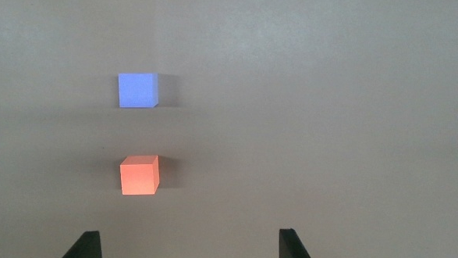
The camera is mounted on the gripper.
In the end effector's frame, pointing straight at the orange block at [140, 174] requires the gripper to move down.
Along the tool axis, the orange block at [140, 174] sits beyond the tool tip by 39.7 cm.
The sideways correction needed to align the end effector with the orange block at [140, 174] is 11.7 cm left.
